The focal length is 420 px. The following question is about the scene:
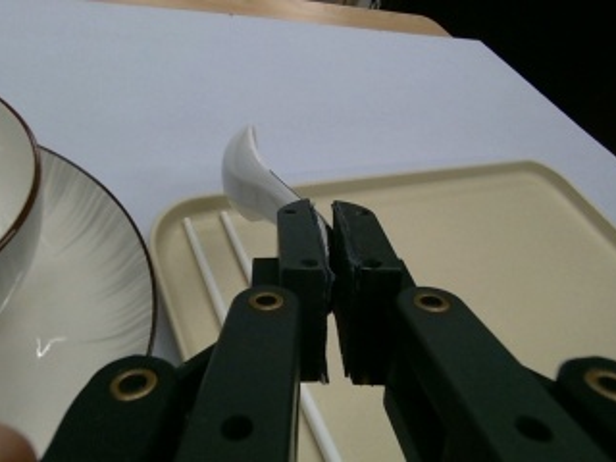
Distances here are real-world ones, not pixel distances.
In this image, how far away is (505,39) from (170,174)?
1027 millimetres

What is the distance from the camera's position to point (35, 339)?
0.159 metres

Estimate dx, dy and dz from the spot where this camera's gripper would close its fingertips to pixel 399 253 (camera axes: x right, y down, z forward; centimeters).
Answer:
(5.4, 0.7, 15.2)

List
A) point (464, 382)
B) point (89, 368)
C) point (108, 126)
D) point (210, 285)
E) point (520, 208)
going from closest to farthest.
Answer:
point (464, 382), point (89, 368), point (210, 285), point (108, 126), point (520, 208)

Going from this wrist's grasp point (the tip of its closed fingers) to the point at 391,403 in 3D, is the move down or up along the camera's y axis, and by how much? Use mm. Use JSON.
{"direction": "down", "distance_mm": 26}

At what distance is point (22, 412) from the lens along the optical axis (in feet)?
0.469

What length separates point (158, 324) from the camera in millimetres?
183

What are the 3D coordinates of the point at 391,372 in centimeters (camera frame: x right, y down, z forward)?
(1.5, 2.6, 7.8)

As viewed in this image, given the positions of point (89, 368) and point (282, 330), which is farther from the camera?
point (89, 368)

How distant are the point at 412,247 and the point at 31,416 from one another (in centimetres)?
21.9

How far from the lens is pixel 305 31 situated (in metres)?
0.432

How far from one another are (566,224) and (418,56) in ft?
0.837

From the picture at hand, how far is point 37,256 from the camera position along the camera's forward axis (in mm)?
178

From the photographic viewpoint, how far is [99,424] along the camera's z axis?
0.050m

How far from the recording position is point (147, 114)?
264 mm

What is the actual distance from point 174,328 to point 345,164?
0.184 metres

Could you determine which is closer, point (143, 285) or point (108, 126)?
point (143, 285)

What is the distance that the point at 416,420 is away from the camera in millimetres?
70

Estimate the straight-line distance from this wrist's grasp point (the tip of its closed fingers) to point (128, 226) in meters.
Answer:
0.101

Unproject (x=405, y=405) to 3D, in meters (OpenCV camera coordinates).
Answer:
(0.017, 0.030, 0.073)

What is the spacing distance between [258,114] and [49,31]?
0.521 feet

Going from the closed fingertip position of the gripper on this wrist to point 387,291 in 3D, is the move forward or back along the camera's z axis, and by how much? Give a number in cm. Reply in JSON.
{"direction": "back", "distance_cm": 3.2}

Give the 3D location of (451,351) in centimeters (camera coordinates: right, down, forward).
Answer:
(2.1, 1.8, 6.3)

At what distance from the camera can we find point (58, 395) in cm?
15.0

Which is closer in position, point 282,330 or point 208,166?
point 282,330

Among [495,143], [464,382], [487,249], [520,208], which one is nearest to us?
[464,382]

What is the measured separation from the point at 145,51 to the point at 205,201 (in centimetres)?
16.3
